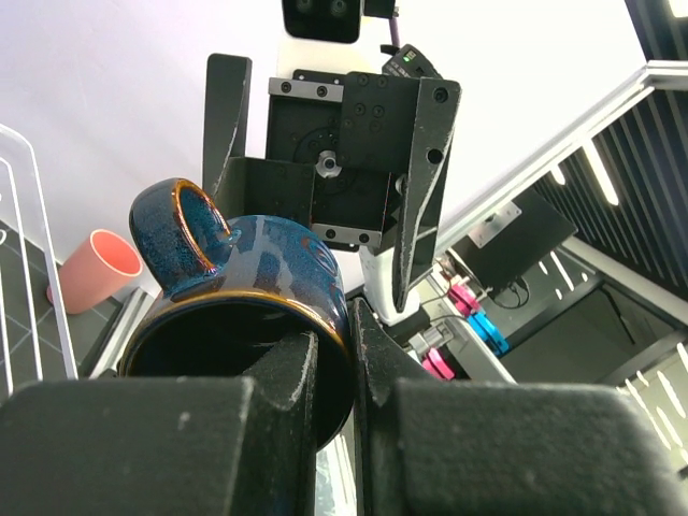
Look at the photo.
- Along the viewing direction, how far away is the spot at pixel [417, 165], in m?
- 0.200 m.
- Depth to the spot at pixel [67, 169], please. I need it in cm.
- That's 62.8 cm.
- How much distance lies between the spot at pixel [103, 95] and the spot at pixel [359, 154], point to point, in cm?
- ~53.4 cm
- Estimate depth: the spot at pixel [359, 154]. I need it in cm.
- About 23.2 cm.
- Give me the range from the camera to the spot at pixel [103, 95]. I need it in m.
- Approximately 0.594 m.
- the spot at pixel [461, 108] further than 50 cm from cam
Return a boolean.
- True
